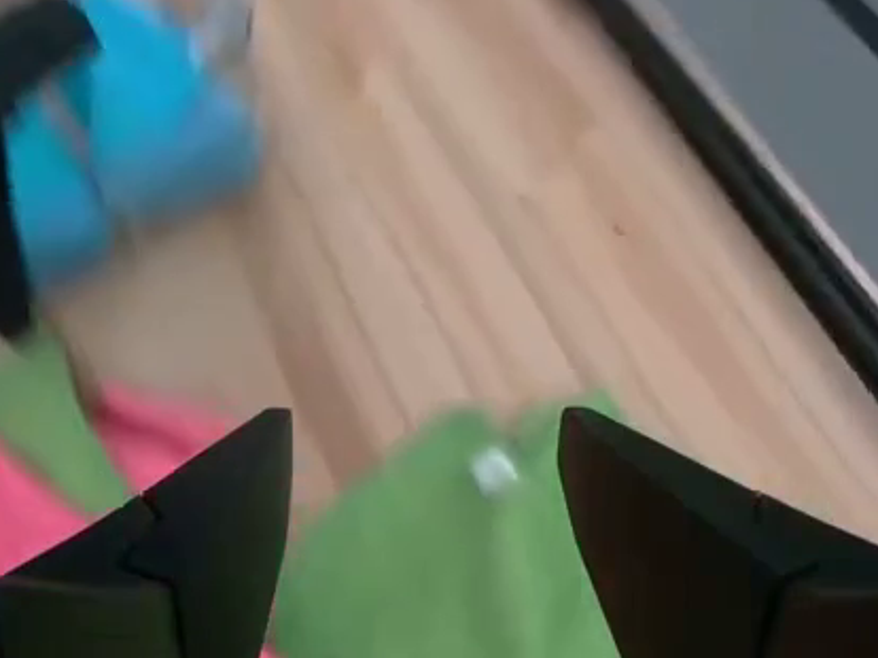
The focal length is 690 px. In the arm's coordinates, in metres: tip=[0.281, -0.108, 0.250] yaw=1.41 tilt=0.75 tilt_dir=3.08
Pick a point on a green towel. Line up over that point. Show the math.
Green towel: pixel (435, 595)
Where the gripper would land: (435, 542)
Offset right in the image ≈ 0.000 m
Offset up in the image ≈ -0.024 m
Image right, in the arm's axes = (cos(yaw), sin(yaw)) = (cos(1.41), sin(1.41)) = (0.160, 0.987)
Image up, in the arm's axes = (-sin(yaw), cos(yaw)) = (-0.987, 0.160)
Move = offset right × image right + offset up × image up = 0.000 × (0.160, 0.987) + (-0.024) × (-0.987, 0.160) = (0.024, -0.004) m
New position = tip + move = (0.281, -0.108) + (0.024, -0.004) = (0.305, -0.112) m
Length of the move = √(0.024² + (-0.004)²) = 0.024 m
Lined up already (within 0.02 m)? 0.024 ≥ 0.02, so no
